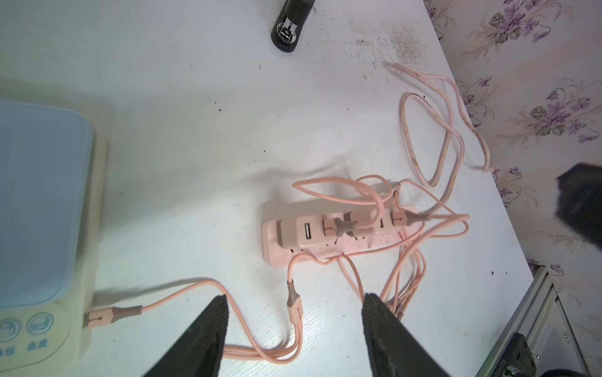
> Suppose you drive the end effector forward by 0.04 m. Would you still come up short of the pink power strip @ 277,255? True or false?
True
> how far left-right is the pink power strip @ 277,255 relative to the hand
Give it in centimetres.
From here, 2.0 cm left.
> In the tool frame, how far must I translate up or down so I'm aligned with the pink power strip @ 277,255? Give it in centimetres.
It's 6.5 cm down.
